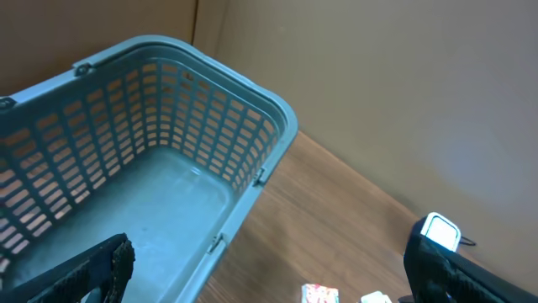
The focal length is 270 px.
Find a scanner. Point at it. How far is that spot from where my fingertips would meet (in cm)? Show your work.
Where the fingertips would meet: at (266, 248), depth ≈ 9.5 cm
Scanner: at (440, 231), depth ≈ 67.2 cm
Forward = object depth − fingertip depth = 67.2 − 9.5 = 57.7 cm
Right of the fingertips ≈ 42.5 cm
Down from the fingertips ≈ 16.2 cm
Distance = √(forward² + right² + down²) = √(57.7² + 42.5² + 16.2²) = 73.5 cm
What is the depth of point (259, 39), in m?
0.791
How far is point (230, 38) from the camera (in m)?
0.839
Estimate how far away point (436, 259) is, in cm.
7.7
